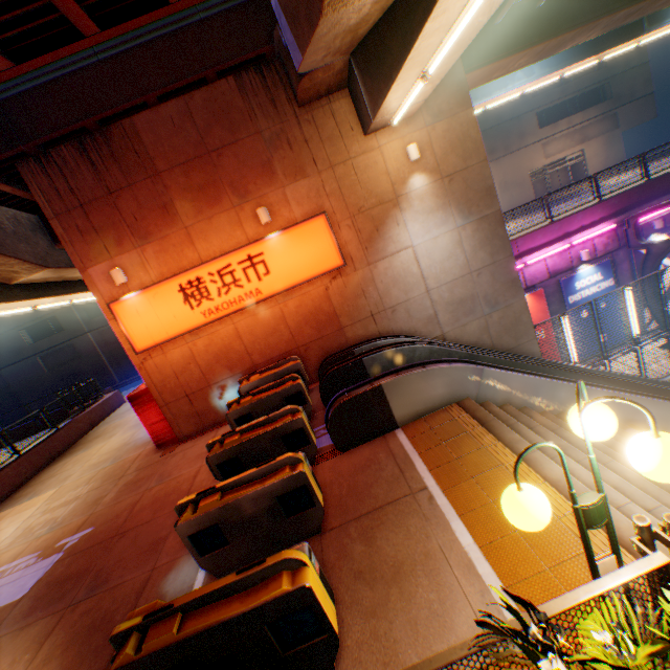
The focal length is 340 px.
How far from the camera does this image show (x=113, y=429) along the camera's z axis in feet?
51.9

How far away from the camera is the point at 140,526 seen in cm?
705

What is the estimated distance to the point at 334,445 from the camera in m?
6.93

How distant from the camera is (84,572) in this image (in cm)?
633

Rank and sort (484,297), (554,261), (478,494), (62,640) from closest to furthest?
(478,494), (62,640), (484,297), (554,261)

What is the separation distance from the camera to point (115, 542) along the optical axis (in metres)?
6.84

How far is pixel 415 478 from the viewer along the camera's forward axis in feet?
17.0

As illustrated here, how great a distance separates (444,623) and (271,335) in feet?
27.1

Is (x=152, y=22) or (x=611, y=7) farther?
(x=611, y=7)

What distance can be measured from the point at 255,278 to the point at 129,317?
12.4 feet

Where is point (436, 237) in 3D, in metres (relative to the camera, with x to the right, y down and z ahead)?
(3.13, -3.04, 10.39)

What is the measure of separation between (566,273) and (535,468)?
1465 cm

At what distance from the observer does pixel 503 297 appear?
1105 centimetres

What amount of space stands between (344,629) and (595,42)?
27.8 m

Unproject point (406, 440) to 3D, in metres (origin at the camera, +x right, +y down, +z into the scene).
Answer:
(1.32, 1.94, 6.18)

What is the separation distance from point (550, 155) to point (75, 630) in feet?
153

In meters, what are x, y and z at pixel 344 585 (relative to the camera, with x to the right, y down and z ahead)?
(0.12, 3.01, 4.02)

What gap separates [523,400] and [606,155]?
142 ft

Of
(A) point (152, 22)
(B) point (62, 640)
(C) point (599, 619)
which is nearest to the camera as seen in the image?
(C) point (599, 619)

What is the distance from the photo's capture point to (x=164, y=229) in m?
9.48

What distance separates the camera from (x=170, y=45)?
8.68 m

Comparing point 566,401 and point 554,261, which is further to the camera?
point 554,261
